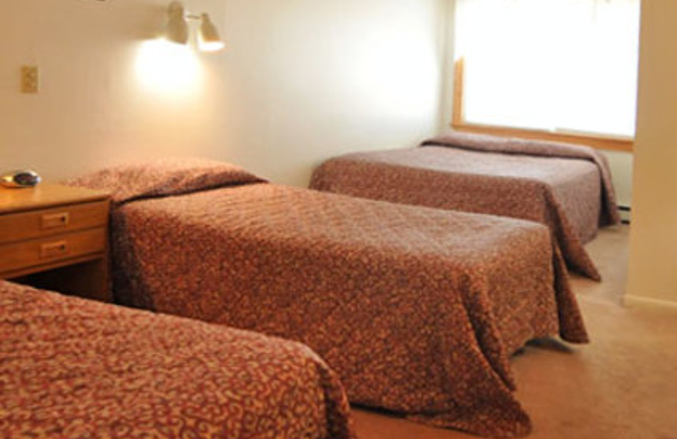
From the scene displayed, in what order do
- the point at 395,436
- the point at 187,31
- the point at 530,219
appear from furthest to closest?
the point at 530,219, the point at 187,31, the point at 395,436

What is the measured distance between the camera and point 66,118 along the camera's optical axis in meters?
3.62

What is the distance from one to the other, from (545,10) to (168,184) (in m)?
4.61

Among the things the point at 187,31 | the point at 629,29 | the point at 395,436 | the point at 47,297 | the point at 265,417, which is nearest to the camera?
the point at 265,417

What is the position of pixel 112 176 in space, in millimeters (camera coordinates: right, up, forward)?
(-1006, 191, 3660)

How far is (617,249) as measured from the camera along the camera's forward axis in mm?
5836

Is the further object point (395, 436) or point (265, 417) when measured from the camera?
point (395, 436)

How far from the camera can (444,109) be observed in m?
7.61

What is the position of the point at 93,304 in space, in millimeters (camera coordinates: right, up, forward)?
(-601, -208, 2005)

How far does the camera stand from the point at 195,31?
4.32m

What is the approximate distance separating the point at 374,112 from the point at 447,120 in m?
1.48

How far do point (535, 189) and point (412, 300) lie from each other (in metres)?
2.44

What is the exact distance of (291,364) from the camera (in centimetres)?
164

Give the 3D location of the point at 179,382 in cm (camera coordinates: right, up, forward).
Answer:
(-29, -30, 149)

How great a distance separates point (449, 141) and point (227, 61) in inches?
103

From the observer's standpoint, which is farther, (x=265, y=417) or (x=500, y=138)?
(x=500, y=138)

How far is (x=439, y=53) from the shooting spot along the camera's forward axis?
7493 mm

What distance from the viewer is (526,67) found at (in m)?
7.25

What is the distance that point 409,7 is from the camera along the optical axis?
678 cm

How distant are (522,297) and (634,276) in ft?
4.46

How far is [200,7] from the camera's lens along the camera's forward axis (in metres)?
4.35

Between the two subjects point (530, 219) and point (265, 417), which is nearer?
point (265, 417)

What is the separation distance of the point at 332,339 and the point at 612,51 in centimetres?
492
